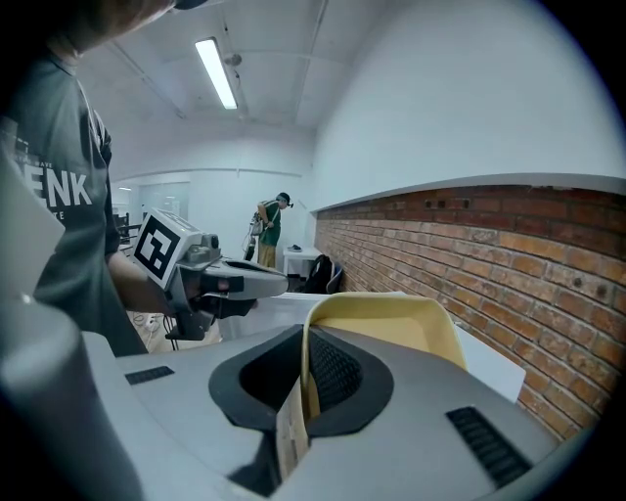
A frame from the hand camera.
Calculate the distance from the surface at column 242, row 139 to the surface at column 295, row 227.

7 ft.

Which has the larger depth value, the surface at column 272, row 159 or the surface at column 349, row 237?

The surface at column 272, row 159.

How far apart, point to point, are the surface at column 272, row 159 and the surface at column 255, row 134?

2 ft.

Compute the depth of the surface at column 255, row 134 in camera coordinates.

7 ft.

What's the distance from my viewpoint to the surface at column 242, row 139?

7 ft.

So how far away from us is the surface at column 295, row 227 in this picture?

9 ft.

